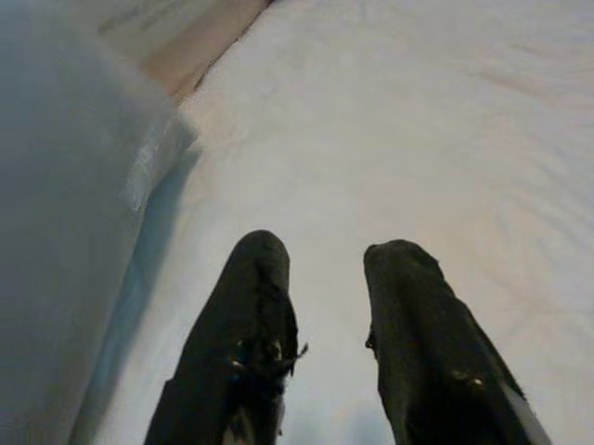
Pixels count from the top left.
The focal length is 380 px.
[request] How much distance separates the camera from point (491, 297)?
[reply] About 25.8 cm
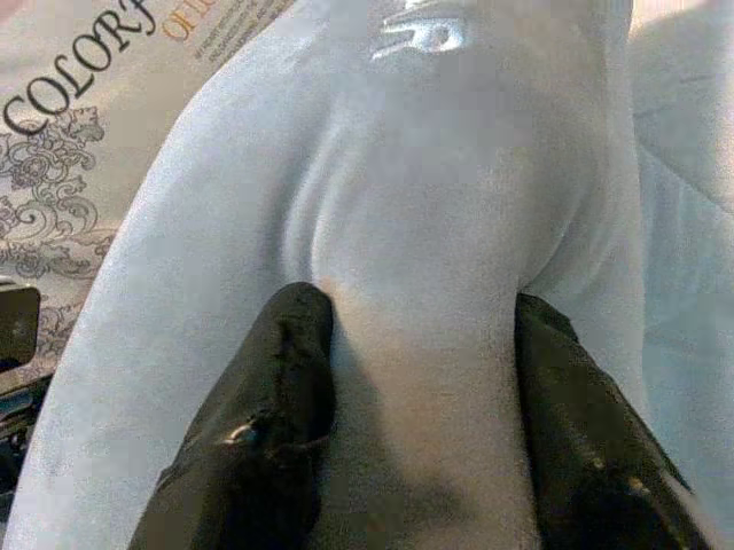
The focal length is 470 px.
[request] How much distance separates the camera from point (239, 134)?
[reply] About 13.0 cm
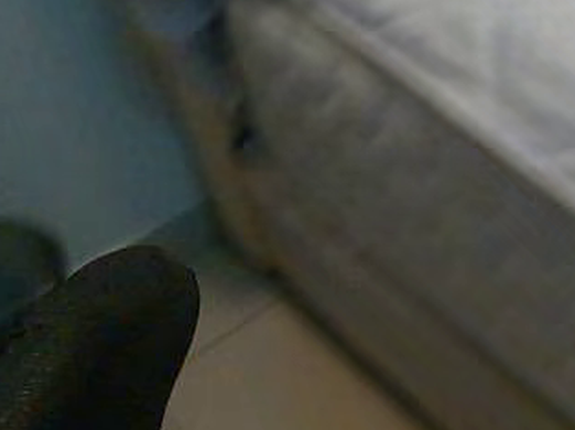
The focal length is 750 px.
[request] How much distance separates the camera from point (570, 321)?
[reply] About 38.5 cm
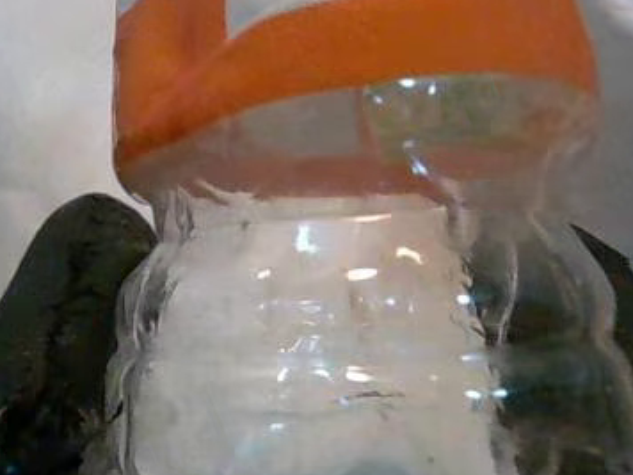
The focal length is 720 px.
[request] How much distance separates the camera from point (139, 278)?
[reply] About 7.2 cm
